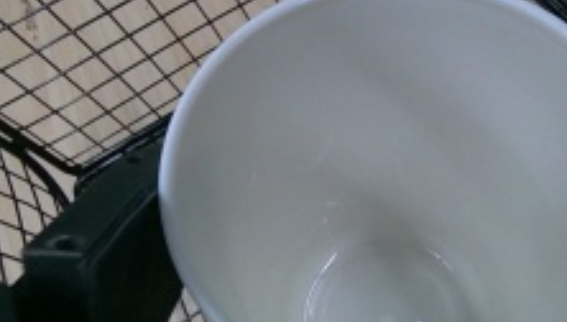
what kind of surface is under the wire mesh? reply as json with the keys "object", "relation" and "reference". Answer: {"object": "wooden surface", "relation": "under", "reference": "wire mesh"}
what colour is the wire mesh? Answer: the wire mesh is black.
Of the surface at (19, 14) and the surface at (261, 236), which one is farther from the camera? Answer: Of the surface at (261, 236) and the surface at (19, 14), the one with the larger depth is the surface at (19, 14).
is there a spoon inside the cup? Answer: no, there's no spoon in the cup.
